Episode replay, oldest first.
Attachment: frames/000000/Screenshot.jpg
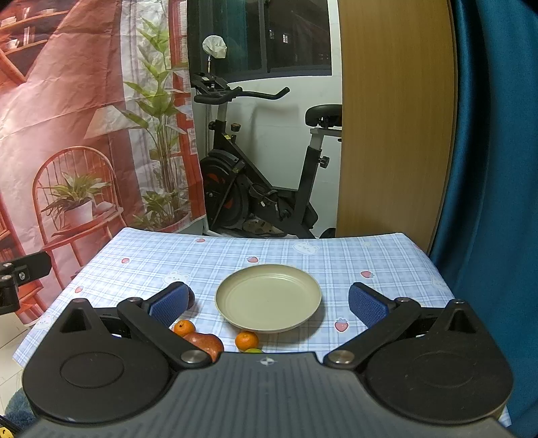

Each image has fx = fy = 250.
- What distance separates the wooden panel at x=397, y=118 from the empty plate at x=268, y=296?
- 52.9 cm.
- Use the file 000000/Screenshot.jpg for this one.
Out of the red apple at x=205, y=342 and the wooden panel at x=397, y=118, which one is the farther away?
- The wooden panel.
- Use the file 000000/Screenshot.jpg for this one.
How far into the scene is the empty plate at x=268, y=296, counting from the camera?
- 47.4 cm.
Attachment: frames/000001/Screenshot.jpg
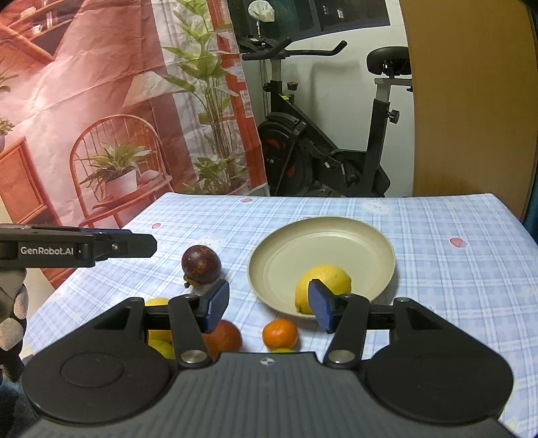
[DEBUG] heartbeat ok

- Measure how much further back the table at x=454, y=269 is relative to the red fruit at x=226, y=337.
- 5.1 cm.
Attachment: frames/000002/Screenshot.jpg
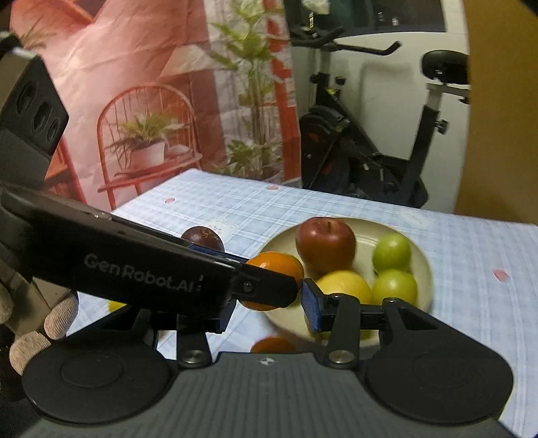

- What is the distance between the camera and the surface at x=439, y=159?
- 94.8 cm.
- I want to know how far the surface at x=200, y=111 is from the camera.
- 92.8 cm.
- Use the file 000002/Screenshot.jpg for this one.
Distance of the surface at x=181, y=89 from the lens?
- 84.7 cm.
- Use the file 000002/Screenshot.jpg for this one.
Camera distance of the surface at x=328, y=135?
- 113.2 cm.
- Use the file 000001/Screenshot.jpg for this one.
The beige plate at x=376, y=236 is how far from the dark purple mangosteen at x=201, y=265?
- 24.8 cm.
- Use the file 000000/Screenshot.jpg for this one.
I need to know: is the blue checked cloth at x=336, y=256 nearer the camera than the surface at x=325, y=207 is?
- Yes.
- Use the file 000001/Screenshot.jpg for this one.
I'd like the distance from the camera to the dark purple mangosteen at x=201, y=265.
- 32.4 cm.
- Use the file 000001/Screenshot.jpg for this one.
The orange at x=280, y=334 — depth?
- 23.3 cm.
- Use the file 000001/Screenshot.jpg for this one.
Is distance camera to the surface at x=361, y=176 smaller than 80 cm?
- No.
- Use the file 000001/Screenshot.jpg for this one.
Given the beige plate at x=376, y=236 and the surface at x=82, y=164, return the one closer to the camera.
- The beige plate at x=376, y=236.
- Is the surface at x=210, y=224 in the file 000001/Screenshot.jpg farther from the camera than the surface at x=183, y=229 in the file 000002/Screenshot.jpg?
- Yes.
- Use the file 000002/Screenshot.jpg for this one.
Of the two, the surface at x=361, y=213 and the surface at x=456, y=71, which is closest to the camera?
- The surface at x=361, y=213.
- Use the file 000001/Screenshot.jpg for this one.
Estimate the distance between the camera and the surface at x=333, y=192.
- 140.2 cm.
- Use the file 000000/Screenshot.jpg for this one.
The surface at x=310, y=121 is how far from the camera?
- 89.7 cm.
